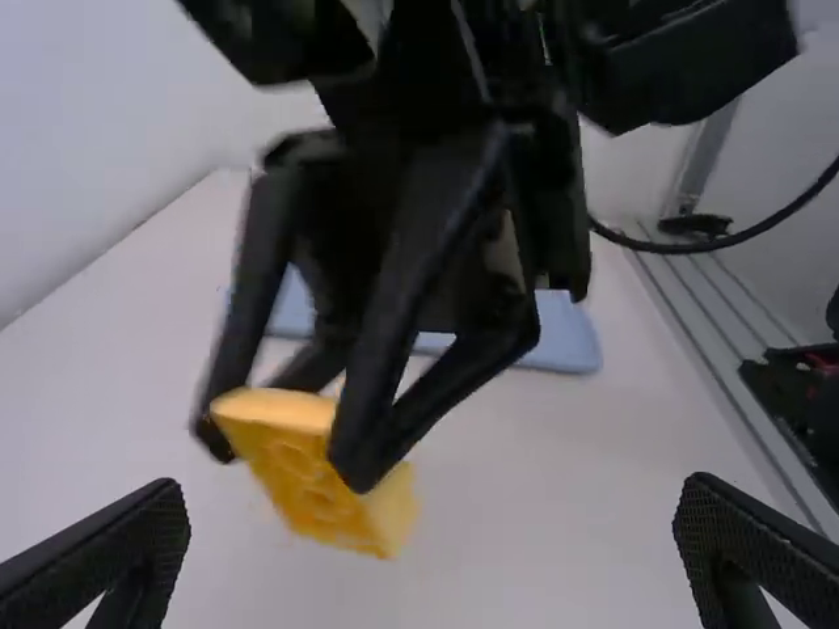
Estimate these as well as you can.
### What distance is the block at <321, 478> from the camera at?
about 0.106 m

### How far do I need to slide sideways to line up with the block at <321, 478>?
0.023 m to the left

